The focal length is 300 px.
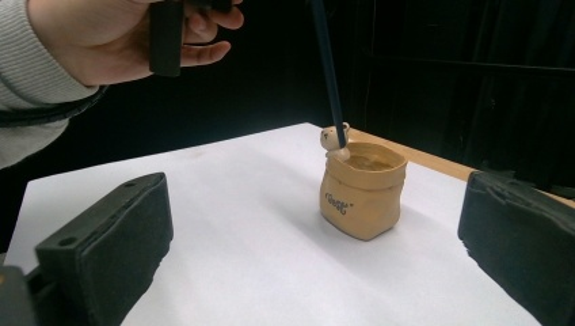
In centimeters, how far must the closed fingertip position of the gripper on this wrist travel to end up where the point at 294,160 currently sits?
36.2

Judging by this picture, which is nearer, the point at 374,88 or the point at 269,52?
the point at 269,52

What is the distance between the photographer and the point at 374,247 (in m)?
0.282

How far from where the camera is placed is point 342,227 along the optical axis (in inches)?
11.70

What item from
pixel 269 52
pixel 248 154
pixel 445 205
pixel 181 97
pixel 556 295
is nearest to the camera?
pixel 556 295

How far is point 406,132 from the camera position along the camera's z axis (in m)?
1.504

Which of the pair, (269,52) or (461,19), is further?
(461,19)

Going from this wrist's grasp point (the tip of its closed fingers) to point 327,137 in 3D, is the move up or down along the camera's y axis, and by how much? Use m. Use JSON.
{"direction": "up", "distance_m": 0.031}

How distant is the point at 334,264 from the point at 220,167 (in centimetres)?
25.5

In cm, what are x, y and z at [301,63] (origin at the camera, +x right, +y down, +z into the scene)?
(6.2, -42.1, 124.6)

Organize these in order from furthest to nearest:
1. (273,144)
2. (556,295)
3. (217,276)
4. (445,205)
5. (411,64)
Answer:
(411,64), (273,144), (445,205), (217,276), (556,295)

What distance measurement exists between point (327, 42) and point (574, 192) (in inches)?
84.30

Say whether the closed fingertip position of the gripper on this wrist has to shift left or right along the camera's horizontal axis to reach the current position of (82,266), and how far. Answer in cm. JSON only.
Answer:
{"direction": "left", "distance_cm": 4.6}

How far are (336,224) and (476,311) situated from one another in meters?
0.133

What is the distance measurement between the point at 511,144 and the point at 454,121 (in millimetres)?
602

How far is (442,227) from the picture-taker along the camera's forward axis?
30.8cm

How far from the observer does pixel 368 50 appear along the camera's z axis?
1390 mm

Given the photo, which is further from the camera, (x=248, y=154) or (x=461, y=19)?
(x=461, y=19)

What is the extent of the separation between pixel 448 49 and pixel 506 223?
1503 millimetres

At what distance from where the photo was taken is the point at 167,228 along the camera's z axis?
0.278 feet

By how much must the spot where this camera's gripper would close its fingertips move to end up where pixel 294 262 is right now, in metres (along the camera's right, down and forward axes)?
(-0.002, 0.083, 0.153)

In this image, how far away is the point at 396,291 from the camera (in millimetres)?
233

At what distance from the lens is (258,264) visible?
26.4cm

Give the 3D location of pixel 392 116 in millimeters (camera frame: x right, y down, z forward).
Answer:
(535, -236, 1492)

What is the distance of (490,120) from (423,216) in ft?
4.438

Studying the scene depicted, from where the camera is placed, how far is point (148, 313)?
21.8 cm

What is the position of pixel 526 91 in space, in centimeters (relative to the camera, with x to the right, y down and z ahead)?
(130.8, -38.7, 159.5)
